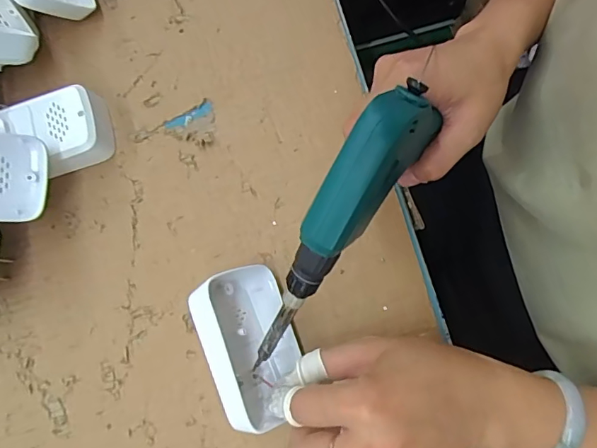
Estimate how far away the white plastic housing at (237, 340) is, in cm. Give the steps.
Edges: (223, 271), (278, 425)
True span: about 10.5 cm
Span in pixels = sqrt((278 - 223)^2 + (425 - 271)^2) = 164 px
Focal length: about 470 px
Distance = focal length * true span / span in pixels = 470 * 10.5 / 164 = 30.1 cm
